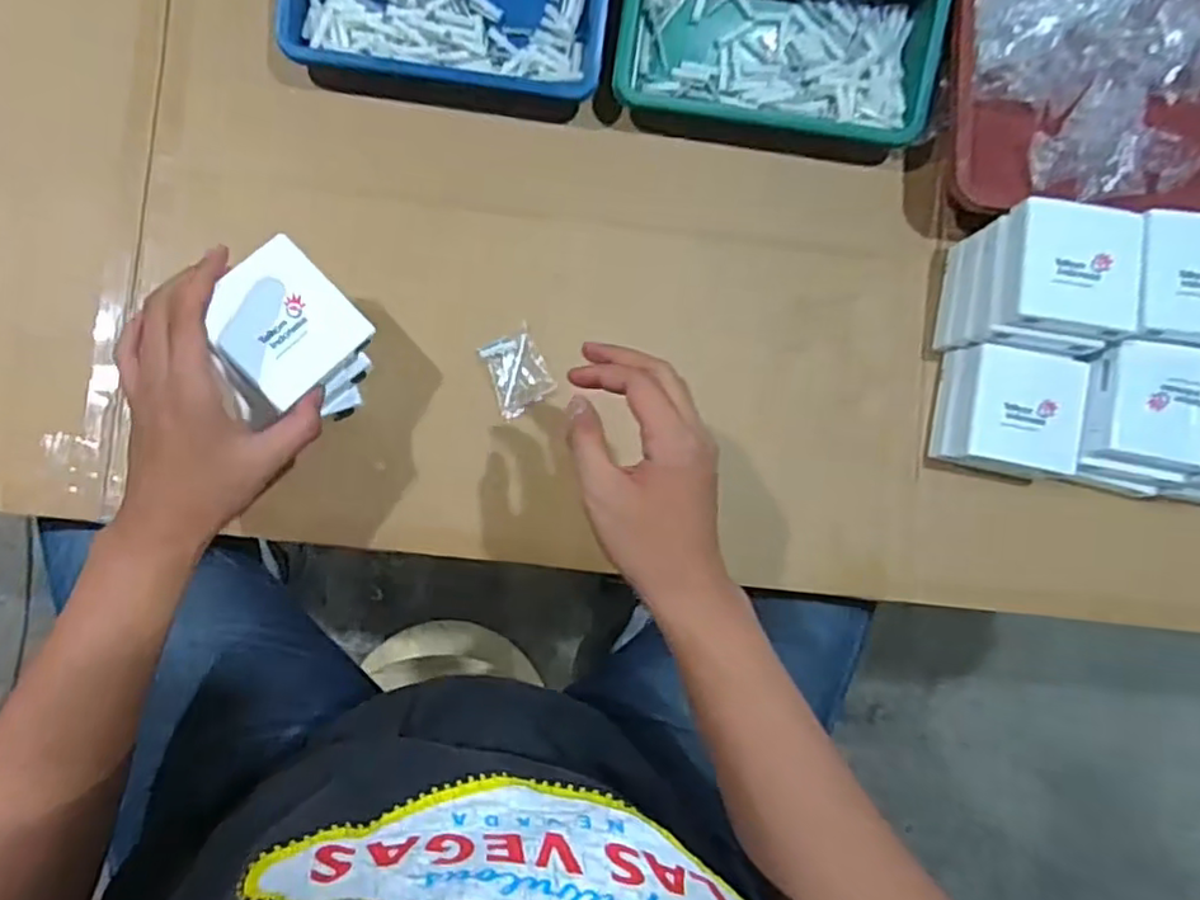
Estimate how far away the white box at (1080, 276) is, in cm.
54.1
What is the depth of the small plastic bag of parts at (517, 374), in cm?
58.4
